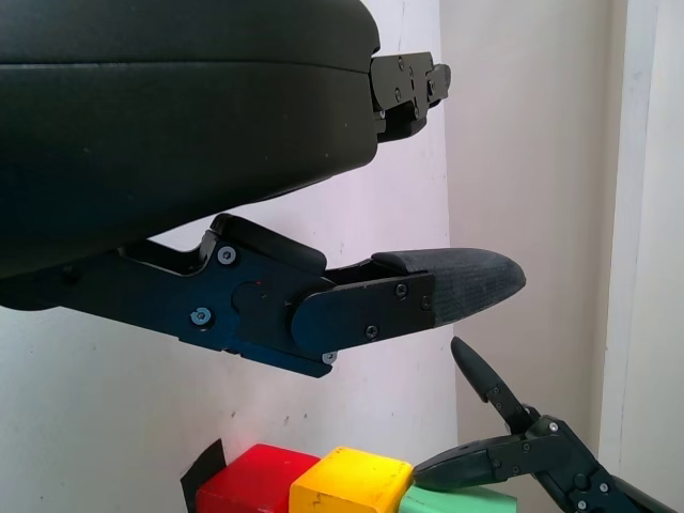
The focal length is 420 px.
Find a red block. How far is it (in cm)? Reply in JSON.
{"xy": [252, 485], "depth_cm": 19.9}
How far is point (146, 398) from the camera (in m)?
0.176
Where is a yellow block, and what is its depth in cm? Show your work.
Position in the image: (350, 481)
Endpoints: (297, 479), (410, 479)
Size in pixels = 410 - 297 = 113 px
True size ≈ 5.4 cm
Depth = focal length · true size / size in pixels = 420 · 5.4 / 113 = 20.1 cm
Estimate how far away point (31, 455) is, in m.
0.138
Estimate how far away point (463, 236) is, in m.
0.584
